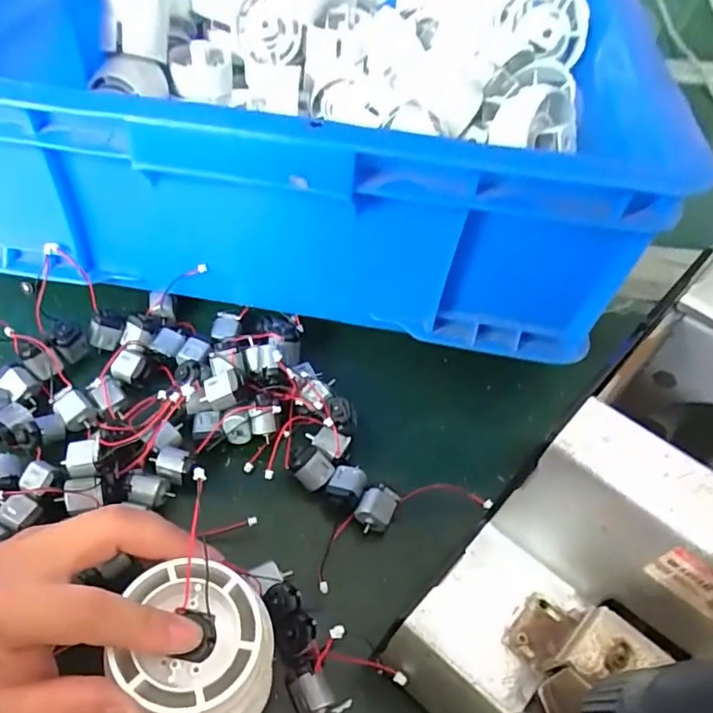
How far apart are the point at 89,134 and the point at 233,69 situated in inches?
10.56

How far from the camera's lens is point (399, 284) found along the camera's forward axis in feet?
1.138

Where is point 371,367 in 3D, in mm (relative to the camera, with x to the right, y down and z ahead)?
(7, 10, 371)

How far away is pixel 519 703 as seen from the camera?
0.616 feet

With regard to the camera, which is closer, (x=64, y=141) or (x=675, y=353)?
(x=675, y=353)

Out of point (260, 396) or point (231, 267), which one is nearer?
point (260, 396)

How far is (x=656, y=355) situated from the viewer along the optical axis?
23.9 centimetres

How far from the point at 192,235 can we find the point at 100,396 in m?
0.116

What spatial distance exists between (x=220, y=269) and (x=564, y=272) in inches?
8.36

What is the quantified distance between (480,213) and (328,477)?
15.3 centimetres

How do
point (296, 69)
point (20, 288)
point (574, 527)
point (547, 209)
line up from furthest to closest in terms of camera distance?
point (296, 69) → point (20, 288) → point (547, 209) → point (574, 527)

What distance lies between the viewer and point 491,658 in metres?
0.196

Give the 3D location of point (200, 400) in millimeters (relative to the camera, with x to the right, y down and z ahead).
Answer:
(-93, 27, 323)

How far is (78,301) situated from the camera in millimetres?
367

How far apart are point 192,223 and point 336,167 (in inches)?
4.50

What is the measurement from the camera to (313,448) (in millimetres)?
314

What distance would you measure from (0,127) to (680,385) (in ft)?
1.115

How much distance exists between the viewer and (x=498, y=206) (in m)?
0.291

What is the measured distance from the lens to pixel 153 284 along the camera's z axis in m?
0.368

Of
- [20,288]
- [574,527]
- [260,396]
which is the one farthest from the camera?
[20,288]

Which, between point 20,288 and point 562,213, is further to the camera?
point 20,288

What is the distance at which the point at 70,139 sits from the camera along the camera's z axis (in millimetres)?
290

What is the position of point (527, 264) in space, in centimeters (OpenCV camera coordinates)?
(8.5, -4.4, 31.7)
